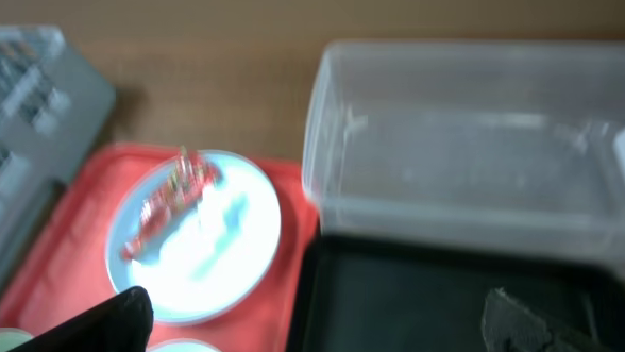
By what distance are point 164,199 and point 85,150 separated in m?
0.168

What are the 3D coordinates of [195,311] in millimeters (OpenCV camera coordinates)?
(-111, 128, 327)

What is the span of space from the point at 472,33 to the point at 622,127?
23.5 cm

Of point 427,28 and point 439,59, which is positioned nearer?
point 439,59

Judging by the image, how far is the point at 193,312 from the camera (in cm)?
32.5

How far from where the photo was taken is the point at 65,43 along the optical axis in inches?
16.77

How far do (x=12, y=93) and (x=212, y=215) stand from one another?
0.384 metres

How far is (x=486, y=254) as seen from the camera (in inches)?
12.15

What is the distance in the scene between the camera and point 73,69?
17.22 inches

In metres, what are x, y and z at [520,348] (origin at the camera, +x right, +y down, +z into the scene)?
(0.048, 0.040, 0.078)

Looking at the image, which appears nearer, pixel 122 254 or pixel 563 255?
pixel 563 255

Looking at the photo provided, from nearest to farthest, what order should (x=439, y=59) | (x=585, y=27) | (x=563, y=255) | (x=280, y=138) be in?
(x=563, y=255)
(x=439, y=59)
(x=280, y=138)
(x=585, y=27)

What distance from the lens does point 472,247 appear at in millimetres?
306

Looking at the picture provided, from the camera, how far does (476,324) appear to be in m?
0.304

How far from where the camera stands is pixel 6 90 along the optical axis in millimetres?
503

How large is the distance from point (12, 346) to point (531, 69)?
1.793ft

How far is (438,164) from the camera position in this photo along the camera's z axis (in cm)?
38.9

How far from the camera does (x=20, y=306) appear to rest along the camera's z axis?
1.165 feet

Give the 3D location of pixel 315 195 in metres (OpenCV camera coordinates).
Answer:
(0.002, 0.015, 0.273)

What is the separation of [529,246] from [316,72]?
0.340 meters

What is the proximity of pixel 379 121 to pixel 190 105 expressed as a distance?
10.32 inches

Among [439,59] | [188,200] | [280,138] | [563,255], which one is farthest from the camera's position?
[280,138]

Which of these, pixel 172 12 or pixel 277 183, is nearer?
pixel 277 183
